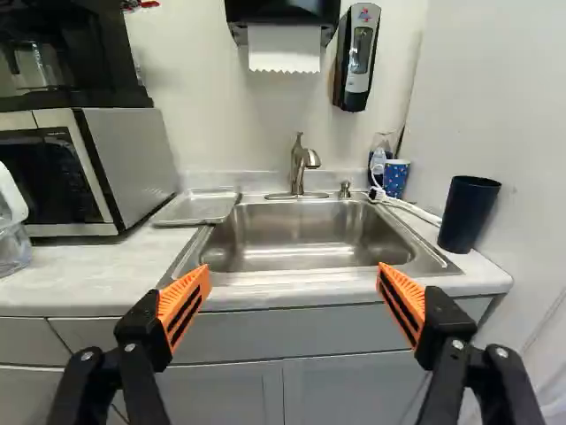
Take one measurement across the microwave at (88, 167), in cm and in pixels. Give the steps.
Real span ≈ 30.0 cm
Endpoints: (87, 108), (90, 235)
Span in pixels = √((90 - 87)² + (235 - 108)²) = 127 px
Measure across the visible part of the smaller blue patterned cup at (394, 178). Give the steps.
Real span ≈ 7.8 cm
Endpoints: (384, 176), (405, 180)
Span in pixels = √((405 - 384)² + (180 - 176)²) = 21 px
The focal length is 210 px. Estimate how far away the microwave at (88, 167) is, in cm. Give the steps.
Depth = focal length × real span / span in pixels = 210 × 30.0 / 127 = 49.6 cm
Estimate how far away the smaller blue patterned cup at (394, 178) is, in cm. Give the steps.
Depth = focal length × real span / span in pixels = 210 × 7.8 / 21 = 78.0 cm
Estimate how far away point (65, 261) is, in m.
0.488
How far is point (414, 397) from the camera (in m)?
0.602
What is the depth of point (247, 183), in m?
0.907
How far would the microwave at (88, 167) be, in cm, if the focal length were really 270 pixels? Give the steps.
Depth = focal length × real span / span in pixels = 270 × 30.0 / 127 = 63.8 cm
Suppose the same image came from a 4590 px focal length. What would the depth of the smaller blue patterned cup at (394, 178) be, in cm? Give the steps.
Depth = focal length × real span / span in pixels = 4590 × 7.8 / 21 = 1704.9 cm
